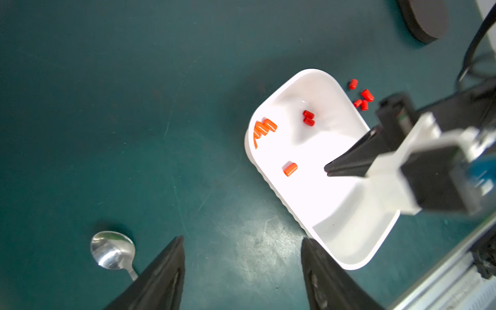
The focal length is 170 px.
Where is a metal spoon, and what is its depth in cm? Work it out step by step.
Pixel: (113, 249)
Opposite edges: (91, 241), (133, 259)
Span in pixels = √((133 − 91)² + (259 − 241)²) = 46 px
Real span ≈ 5.2 cm
Depth = focal length × real span / span in pixels = 170 × 5.2 / 46 = 19.2 cm
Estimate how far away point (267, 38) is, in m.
0.294
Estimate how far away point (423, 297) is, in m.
0.335
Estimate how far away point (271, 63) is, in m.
0.293
